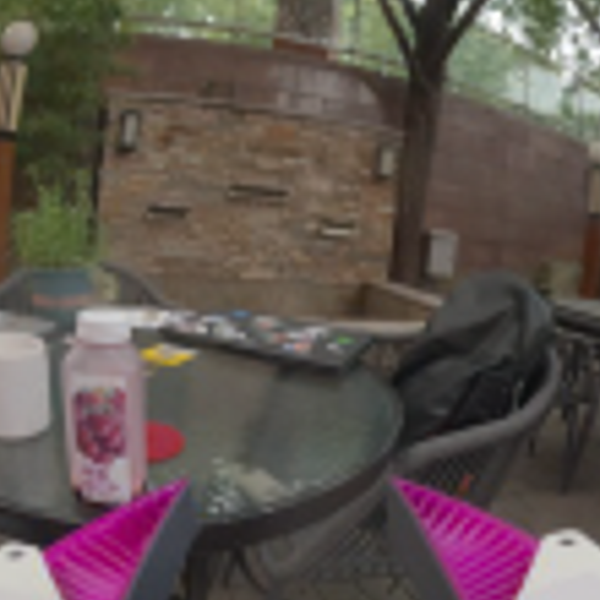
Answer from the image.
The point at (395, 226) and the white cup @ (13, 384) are 3.93 m apart.
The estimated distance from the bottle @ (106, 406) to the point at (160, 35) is 3.68 m.
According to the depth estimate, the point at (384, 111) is 3.96 m from the camera.
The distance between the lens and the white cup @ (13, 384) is 0.40 m.
